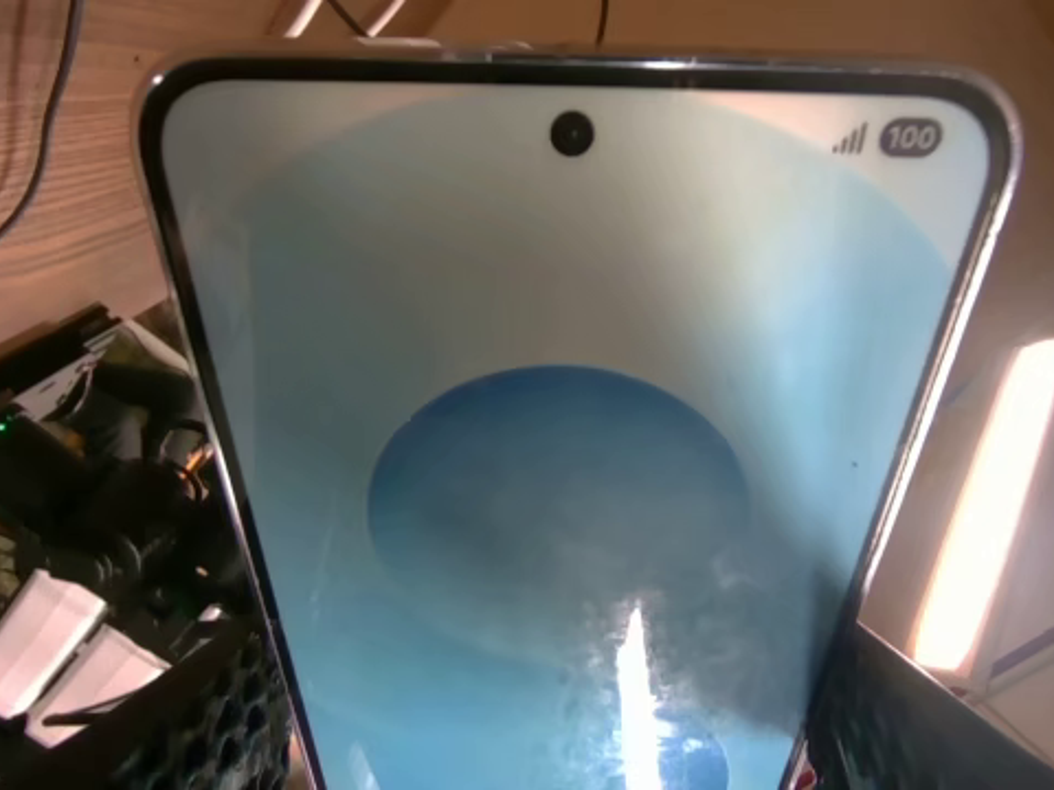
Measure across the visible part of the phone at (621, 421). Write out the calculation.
Physical span ≈ 7.1 cm
Endpoints: (211, 421), (925, 421)
Span in the image = 925 - 211 = 714 px
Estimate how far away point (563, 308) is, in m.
0.065
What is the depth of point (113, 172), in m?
0.411
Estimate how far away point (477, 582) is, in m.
0.080
